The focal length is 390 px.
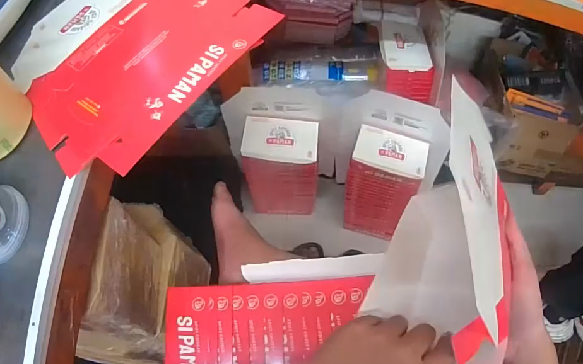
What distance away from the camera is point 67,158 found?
0.384 meters

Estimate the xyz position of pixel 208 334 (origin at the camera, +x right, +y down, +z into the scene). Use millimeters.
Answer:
(-100, 184, 438)

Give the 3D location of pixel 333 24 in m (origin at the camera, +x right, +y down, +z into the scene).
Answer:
(0.136, -0.513, 1.196)

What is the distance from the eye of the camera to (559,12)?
578mm

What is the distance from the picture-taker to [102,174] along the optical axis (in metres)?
0.434

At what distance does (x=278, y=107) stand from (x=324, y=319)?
59.0 centimetres

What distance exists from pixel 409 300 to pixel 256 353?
0.184m

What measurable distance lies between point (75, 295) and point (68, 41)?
35.6 centimetres

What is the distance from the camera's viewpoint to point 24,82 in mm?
446

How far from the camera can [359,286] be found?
17.49 inches

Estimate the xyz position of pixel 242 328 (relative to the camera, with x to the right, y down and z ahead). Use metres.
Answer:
(-0.058, 0.174, 0.437)

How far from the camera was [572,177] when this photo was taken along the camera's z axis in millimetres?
1121

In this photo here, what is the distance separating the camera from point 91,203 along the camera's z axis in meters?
0.416

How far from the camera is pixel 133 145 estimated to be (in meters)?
0.386

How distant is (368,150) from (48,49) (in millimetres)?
701

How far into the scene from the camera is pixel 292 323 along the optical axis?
43.3cm
